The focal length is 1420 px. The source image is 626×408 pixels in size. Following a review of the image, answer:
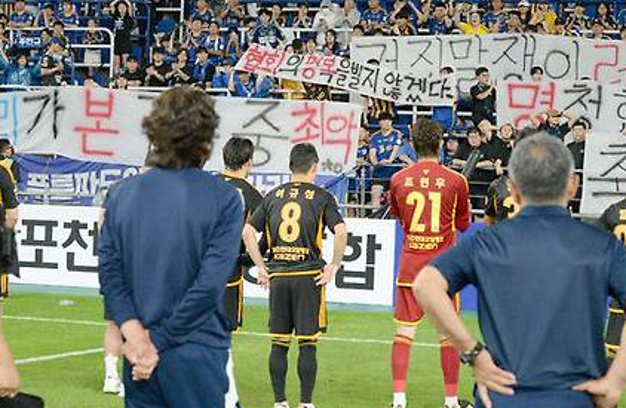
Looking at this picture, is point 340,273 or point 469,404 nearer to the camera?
point 469,404

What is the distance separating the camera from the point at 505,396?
4.83 meters

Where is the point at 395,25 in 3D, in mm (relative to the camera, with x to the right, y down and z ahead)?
(1350, -2918, 23176)

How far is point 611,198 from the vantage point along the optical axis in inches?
755

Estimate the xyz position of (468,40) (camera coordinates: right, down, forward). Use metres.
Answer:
(2.38, -2.50, 21.68)

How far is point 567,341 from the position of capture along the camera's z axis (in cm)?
484

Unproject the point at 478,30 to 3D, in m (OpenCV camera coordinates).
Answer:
(2.68, -2.81, 22.91)

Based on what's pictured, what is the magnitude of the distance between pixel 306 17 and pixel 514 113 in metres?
6.29

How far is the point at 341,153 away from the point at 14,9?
1109cm

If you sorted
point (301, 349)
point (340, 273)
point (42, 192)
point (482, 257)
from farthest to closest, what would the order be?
point (42, 192) → point (340, 273) → point (301, 349) → point (482, 257)

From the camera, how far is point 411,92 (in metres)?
21.5

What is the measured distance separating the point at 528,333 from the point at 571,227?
0.40 m

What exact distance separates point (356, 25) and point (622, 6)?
4.54 m

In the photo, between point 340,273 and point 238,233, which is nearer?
point 238,233

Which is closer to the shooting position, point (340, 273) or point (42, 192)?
point (340, 273)

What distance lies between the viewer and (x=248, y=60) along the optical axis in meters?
22.5

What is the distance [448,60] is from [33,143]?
6.62 m

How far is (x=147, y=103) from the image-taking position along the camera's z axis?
21913mm

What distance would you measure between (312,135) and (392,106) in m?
2.74

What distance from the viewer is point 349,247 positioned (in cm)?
1856

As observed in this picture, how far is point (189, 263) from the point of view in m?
5.51

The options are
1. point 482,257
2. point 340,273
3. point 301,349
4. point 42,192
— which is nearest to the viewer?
point 482,257

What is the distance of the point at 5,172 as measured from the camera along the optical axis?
38.1 ft
